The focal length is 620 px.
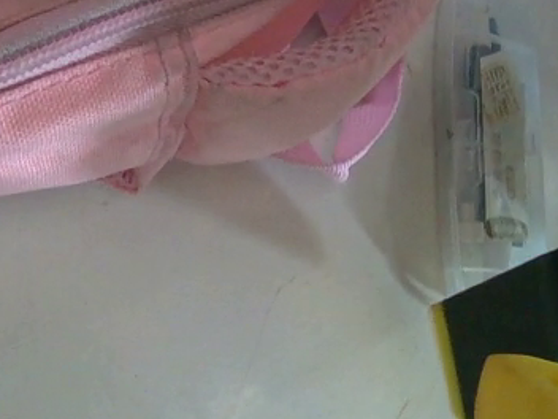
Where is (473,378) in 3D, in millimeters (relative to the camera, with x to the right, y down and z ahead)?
(52, 45, 178)

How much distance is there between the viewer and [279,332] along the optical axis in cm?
20.3

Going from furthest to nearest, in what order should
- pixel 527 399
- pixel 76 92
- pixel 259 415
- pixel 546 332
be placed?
pixel 259 415
pixel 546 332
pixel 76 92
pixel 527 399

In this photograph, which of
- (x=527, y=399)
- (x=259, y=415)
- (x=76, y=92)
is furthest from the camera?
(x=259, y=415)

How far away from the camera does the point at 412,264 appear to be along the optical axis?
23.8 centimetres

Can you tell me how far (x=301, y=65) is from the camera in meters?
0.134

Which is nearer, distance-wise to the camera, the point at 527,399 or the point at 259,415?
the point at 527,399

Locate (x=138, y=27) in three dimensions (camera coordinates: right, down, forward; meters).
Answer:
(-0.026, -0.033, 0.110)

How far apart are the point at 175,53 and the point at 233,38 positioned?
0.017 meters

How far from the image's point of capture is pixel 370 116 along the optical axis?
0.698 feet

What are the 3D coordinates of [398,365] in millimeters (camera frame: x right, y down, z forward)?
(41, 54, 229)

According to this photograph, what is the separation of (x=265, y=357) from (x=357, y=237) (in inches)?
2.13

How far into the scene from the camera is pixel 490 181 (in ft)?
0.782

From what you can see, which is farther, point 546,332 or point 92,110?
point 546,332

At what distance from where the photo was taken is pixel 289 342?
0.205m

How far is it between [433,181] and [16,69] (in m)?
0.181

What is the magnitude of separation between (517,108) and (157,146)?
0.167 m

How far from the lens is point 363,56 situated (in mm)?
141

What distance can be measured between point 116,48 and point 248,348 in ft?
0.375

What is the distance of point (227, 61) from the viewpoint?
131 mm

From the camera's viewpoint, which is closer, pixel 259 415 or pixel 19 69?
pixel 19 69

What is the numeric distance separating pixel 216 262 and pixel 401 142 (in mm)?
91

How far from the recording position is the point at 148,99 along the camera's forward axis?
11.9 cm
